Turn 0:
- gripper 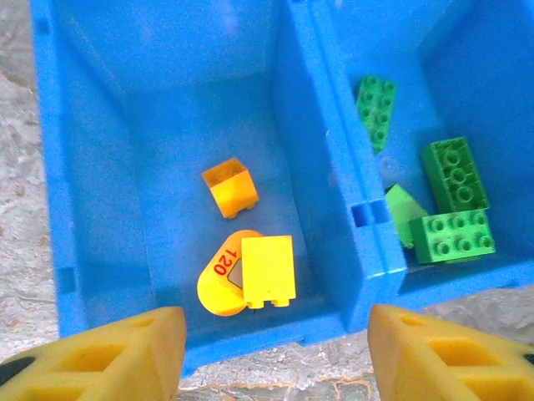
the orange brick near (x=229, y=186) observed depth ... 245 millimeters
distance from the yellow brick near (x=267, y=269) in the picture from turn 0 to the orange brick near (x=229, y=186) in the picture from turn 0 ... 75 millimeters
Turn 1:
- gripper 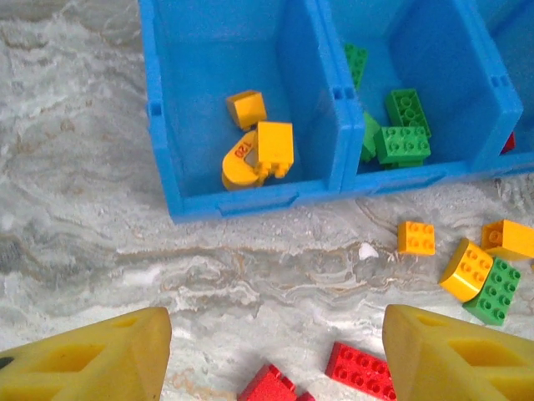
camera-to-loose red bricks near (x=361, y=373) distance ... 293 millimeters
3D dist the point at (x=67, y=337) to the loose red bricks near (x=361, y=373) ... 284 millimeters
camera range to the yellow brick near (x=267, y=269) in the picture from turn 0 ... 199 millimeters
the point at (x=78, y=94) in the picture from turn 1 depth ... 353 millimeters
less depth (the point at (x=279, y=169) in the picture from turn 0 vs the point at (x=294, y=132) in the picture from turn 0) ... the point at (x=294, y=132) in the picture from turn 0
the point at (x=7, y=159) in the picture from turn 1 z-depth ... 321 millimeters
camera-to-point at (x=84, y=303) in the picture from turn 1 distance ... 294 millimeters
